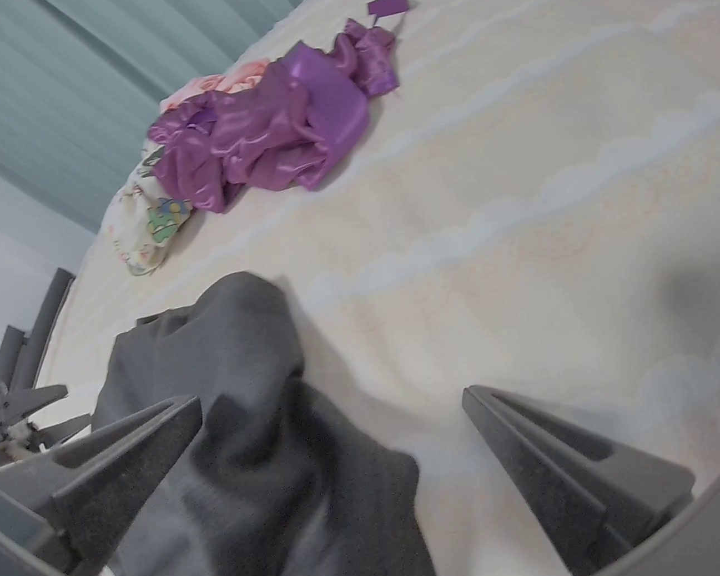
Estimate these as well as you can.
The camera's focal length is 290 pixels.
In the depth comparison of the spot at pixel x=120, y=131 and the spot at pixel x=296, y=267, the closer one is the spot at pixel x=296, y=267.
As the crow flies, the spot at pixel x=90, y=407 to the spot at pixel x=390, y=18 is 62.5cm.
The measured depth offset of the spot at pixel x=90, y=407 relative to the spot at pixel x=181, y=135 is 8.0cm.
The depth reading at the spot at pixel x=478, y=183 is 11.9cm.
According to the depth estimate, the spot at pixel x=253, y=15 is 91.8cm from the camera.
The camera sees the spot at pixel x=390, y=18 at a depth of 23.8cm.
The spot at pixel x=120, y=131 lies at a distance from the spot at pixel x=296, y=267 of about 206.9cm.
